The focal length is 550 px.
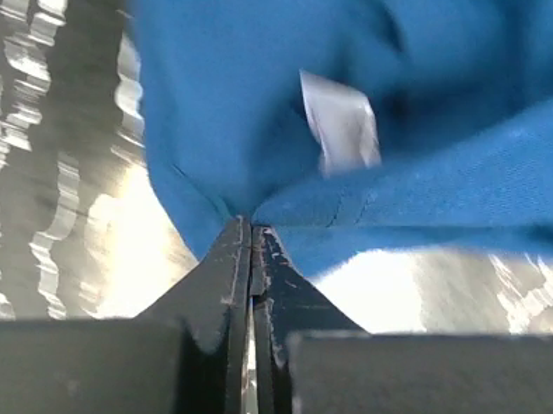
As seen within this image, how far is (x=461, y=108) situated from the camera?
0.220 metres

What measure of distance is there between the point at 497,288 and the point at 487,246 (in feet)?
0.073

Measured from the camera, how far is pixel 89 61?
224mm

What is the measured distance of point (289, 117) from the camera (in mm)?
219

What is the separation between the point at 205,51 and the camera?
21.3cm

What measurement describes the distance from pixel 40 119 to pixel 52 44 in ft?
0.107

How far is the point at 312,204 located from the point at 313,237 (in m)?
0.017

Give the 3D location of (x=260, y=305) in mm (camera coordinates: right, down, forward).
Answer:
(-3, 16, 93)

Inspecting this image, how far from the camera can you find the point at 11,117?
0.227m

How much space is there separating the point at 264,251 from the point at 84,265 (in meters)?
0.143

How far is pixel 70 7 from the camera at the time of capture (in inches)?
8.70

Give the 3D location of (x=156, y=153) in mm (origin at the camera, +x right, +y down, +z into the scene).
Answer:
(-50, -22, 225)

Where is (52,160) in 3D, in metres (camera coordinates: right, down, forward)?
(-0.096, -0.020, 0.230)

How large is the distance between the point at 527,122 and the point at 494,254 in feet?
0.207

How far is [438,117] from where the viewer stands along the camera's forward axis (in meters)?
0.222

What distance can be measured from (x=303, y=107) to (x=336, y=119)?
0.047 ft

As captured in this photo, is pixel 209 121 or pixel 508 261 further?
pixel 508 261

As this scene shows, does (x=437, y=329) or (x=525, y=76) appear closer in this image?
(x=525, y=76)

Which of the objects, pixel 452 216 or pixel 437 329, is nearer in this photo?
pixel 452 216

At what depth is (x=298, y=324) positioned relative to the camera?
82mm

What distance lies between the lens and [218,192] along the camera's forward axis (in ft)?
0.724
